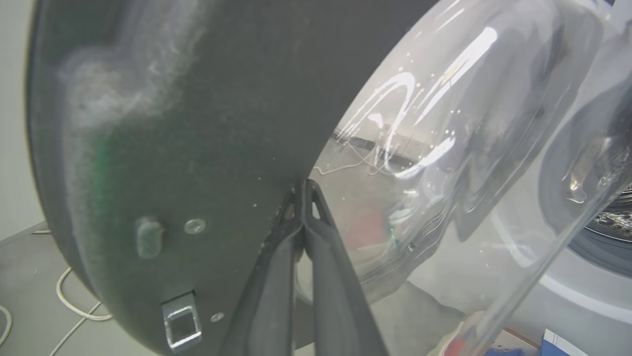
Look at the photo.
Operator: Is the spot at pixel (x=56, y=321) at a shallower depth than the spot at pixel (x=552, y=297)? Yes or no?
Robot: no
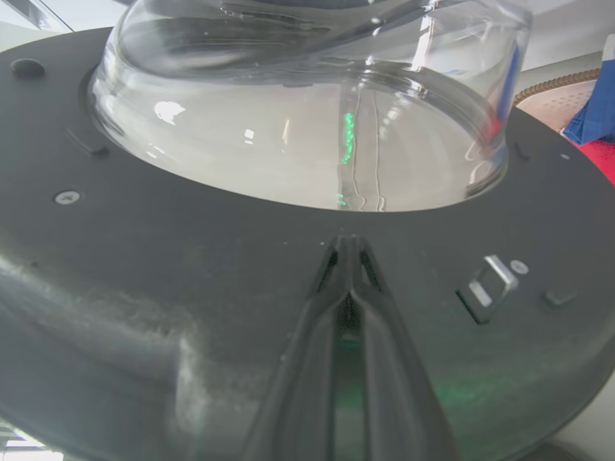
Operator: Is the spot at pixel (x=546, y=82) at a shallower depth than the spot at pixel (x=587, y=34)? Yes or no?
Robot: no
